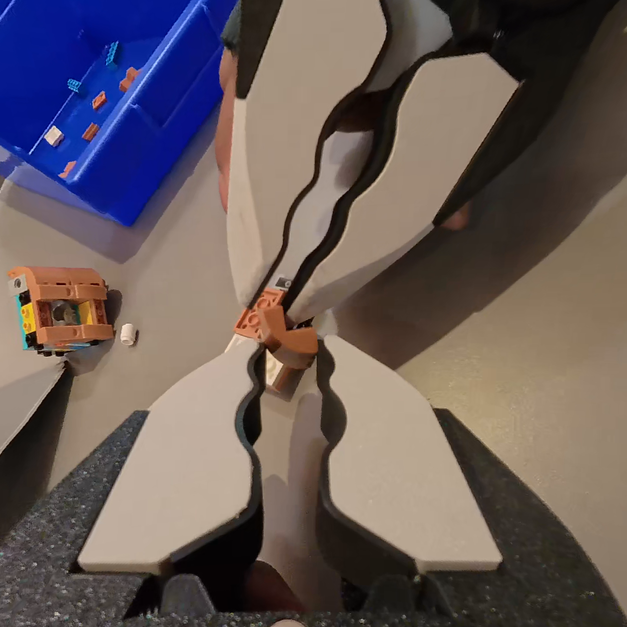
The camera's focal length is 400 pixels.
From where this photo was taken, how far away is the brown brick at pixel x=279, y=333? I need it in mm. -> The depth is 126 mm.
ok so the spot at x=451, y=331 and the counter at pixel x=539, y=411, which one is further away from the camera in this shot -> Farther: the spot at x=451, y=331
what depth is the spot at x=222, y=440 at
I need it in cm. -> 8.2 cm or so.
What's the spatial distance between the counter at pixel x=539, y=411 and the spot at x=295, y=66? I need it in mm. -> ~121 mm
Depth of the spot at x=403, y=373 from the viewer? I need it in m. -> The depth is 0.153 m.
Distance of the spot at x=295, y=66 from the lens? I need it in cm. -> I'd say 11.2 cm.
